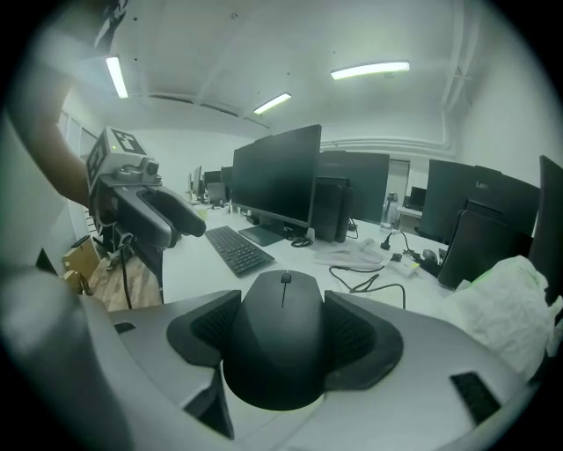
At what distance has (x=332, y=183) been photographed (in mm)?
601

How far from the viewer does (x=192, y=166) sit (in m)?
2.840

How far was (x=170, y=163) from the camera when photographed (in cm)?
245.0

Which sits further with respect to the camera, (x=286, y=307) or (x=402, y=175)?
(x=402, y=175)

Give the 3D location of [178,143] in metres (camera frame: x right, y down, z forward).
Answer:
(-2.603, -2.075, 2.481)

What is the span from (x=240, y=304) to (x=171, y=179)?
12.381ft

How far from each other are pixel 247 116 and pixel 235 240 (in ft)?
15.854

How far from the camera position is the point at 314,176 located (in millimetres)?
377

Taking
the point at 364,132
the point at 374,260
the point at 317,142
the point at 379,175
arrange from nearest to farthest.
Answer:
the point at 317,142
the point at 374,260
the point at 379,175
the point at 364,132

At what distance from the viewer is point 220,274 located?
1.161ft

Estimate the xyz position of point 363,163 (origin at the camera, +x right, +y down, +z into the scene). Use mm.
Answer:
(388, -301, 543)

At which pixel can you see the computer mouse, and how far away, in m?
(284, 339), 0.059 m

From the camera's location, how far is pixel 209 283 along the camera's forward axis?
31.5 centimetres

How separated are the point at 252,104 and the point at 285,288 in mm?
4830

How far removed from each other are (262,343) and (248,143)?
15.760ft

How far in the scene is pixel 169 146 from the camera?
92.60 inches

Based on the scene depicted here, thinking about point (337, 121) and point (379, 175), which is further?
point (337, 121)

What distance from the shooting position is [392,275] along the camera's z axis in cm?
34.7
